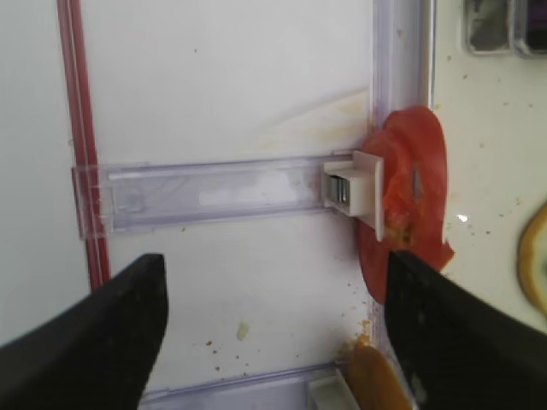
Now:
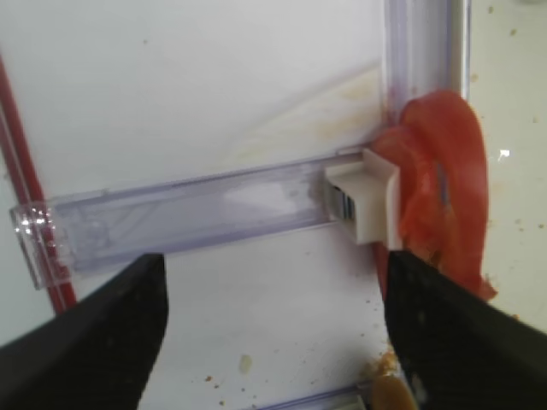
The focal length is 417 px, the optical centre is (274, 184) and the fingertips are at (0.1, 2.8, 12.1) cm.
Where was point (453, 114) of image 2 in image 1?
[424, 121]
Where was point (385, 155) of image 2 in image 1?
[372, 151]
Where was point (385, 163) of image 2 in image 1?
[372, 157]
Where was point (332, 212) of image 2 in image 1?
[327, 198]
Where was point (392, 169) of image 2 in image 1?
[378, 159]
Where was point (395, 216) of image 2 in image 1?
[380, 193]
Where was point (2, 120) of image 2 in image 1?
[77, 95]
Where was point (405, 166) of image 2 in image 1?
[389, 156]
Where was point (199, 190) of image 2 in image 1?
[223, 170]
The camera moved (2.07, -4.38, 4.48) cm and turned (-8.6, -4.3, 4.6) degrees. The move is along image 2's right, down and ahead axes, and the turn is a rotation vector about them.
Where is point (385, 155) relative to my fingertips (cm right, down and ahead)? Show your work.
Same point in image 1: (372, 151)
Lens distortion: small
Without the rotation = (372, 151) rotated by (8.6, 4.3, -4.6) degrees = (403, 76)
Shift in y = 76 - 155 = -79 px
Pixels from centre = 76 - 184 = -108 px
Depth = (focal length * move down - pixels from centre * move ahead) / shift = (417 * (-4.38) - (-108) * 4.48) / (-79) = (-1826.46 - (-483.84)) / (-79) = -1342.62 / (-79) = 17.0 cm
Right of the camera = (x - centre x) * depth / focal length = (385 - 274) * 17.0 / 417 = 4.5 cm
Down from the camera = (y - centre y) * depth / focal length = (155 - 184) * 17.0 / 417 = -1.2 cm
From the fingertips = (right, down, depth) - fingertips = (4.5, -1.2, 17.0) - (0.1, 2.8, 12.1) = (4.4, -4.0, 4.9) cm
Between the fingers? no
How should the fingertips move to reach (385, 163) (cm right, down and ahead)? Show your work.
Same point in image 1: (372, 157)
Lens distortion: small
Without the rotation = (372, 157) rotated by (8.6, 4.3, -4.6) degrees = (403, 82)
Shift in y = 82 - 163 = -81 px
Pixels from centre = 82 - 184 = -102 px
Depth = (focal length * move down - pixels from centre * move ahead) / shift = (417 * (-4.38) - (-102) * 4.48) / (-81) = (-1826.46 - (-456.96)) / (-81) = -1369.5 / (-81) = 16.9 cm
Right of the camera = (x - centre x) * depth / focal length = (385 - 274) * 16.9 / 417 = 4.5 cm
Down from the camera = (y - centre y) * depth / focal length = (163 - 184) * 16.9 / 417 = -0.9 cm
From the fingertips = (right, down, depth) - fingertips = (4.5, -0.9, 16.9) - (0.1, 2.8, 12.1) = (4.4, -3.7, 4.8) cm
Between the fingers? no
